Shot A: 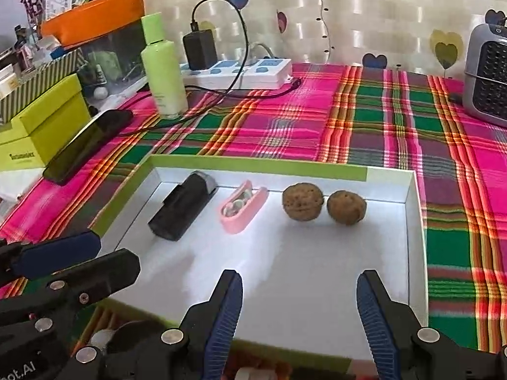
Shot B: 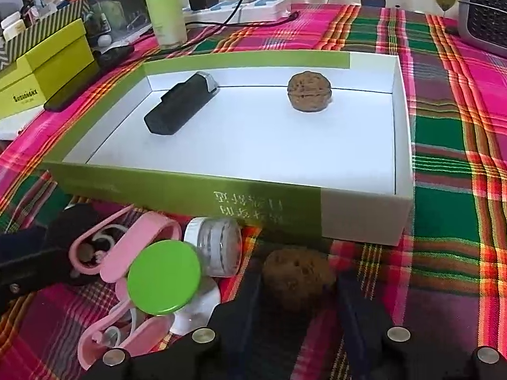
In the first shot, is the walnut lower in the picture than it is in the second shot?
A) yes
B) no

A

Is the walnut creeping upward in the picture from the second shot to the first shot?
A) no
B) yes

A

